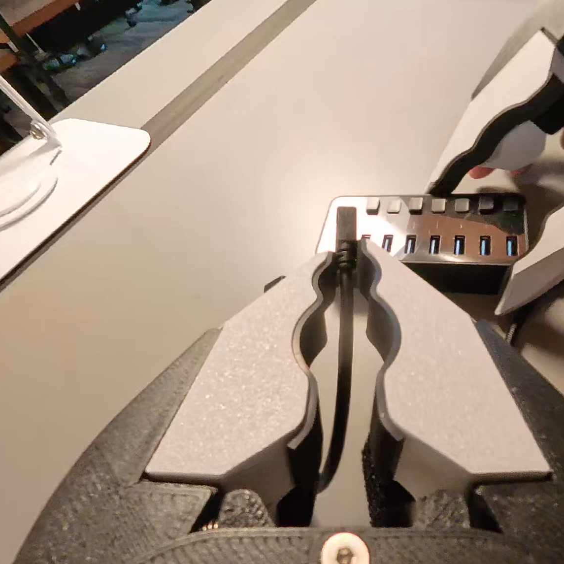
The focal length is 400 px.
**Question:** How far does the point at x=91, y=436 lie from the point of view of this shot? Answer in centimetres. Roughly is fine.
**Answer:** 22 cm.

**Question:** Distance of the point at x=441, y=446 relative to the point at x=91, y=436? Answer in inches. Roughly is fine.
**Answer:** 8 in.

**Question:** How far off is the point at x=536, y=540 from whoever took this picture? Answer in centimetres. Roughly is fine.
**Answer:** 5 cm.

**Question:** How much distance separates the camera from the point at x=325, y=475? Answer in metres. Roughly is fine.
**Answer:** 0.17 m.

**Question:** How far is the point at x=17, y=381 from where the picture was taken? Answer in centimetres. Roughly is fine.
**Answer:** 26 cm.

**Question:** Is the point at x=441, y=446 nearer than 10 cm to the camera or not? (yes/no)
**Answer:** Yes.

